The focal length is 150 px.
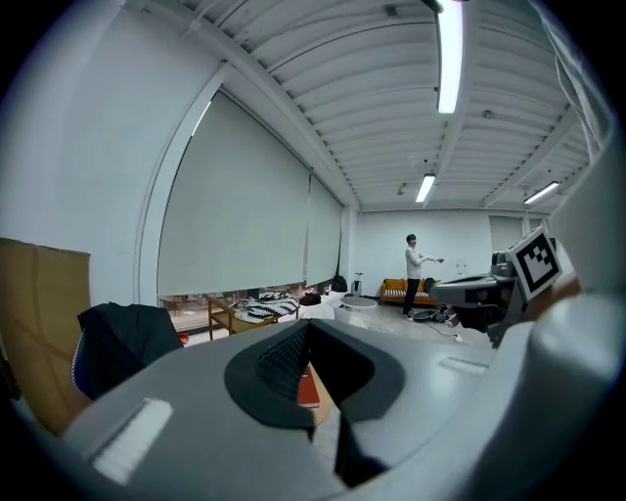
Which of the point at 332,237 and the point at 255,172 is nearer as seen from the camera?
the point at 255,172

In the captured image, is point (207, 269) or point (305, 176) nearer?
point (207, 269)

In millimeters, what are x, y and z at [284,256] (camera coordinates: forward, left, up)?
(1776, 293, -115)

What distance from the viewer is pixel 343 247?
12.141ft

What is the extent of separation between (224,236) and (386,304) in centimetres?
399.7

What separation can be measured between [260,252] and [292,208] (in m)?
0.786

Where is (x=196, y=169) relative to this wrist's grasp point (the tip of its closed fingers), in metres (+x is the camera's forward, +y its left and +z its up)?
(0.748, 0.831, 0.625)

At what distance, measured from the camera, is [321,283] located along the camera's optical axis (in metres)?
2.908

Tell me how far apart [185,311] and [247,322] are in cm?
65.4

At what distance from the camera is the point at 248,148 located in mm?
1249

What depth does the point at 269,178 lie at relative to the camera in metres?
1.521

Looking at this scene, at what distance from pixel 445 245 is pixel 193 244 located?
17.314ft

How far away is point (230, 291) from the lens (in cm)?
114.9

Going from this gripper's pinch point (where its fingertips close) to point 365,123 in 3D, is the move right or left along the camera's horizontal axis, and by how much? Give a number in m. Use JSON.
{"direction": "right", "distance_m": 0.761}

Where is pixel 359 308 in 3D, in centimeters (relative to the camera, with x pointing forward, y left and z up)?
(201.4, -75.2, -90.2)

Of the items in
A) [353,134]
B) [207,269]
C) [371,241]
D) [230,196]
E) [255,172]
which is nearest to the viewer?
[207,269]

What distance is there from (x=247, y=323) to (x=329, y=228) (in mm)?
2523

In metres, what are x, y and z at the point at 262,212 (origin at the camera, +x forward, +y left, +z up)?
(1.462, 0.468, 0.356)

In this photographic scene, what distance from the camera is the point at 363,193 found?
144.78 inches

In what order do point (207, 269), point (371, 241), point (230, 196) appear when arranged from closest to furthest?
point (207, 269) → point (230, 196) → point (371, 241)

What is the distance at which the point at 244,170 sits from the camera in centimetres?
123.2

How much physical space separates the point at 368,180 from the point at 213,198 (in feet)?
10.196

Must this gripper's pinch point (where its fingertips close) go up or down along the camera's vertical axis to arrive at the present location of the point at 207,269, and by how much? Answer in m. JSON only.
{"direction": "down", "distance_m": 0.114}

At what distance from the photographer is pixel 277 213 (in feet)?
5.431

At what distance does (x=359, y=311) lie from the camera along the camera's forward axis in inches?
85.11

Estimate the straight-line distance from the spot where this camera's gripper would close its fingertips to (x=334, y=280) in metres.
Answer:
3.486

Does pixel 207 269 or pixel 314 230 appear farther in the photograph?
pixel 314 230
